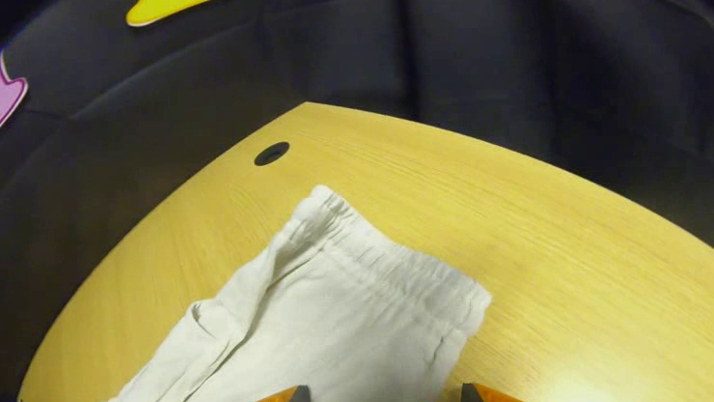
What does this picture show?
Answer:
A pale garment with a gathered edge lies on a light wooden table in front of dark cloth, with orange gripper tips at the bottom of the view.
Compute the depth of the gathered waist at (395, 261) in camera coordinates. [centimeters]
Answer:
20.0
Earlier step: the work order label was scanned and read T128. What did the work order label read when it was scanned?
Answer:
The work order label read T128.
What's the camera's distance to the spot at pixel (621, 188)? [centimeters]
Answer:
42.9
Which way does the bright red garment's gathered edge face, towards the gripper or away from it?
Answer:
The garment is off-white, not bright red, and its gathered edge faces away from the gripper.
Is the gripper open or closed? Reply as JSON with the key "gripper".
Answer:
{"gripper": "open"}
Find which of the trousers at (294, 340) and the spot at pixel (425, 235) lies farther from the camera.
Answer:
spot at pixel (425, 235)
